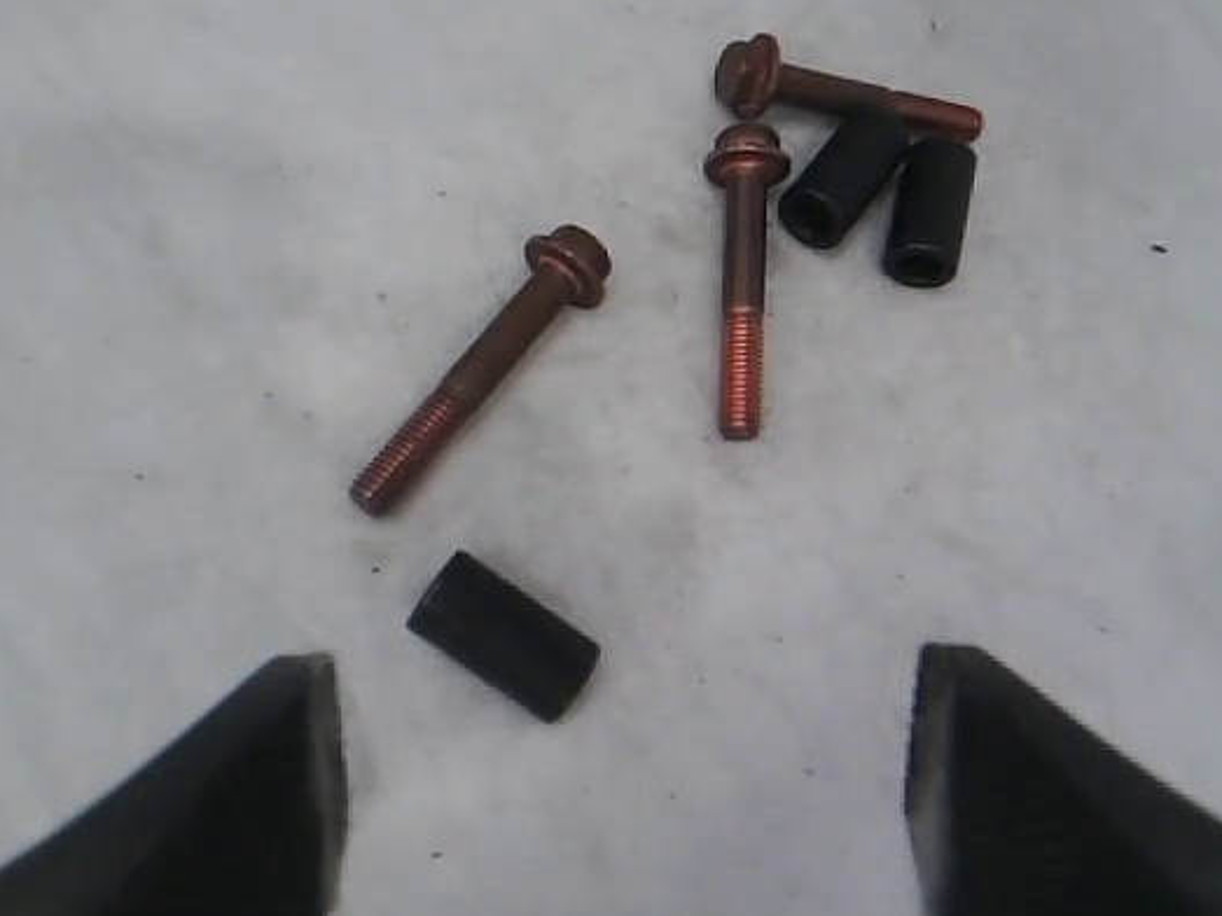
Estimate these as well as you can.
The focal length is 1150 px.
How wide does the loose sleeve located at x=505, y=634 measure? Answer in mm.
17 mm

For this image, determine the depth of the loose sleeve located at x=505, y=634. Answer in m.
0.210 m

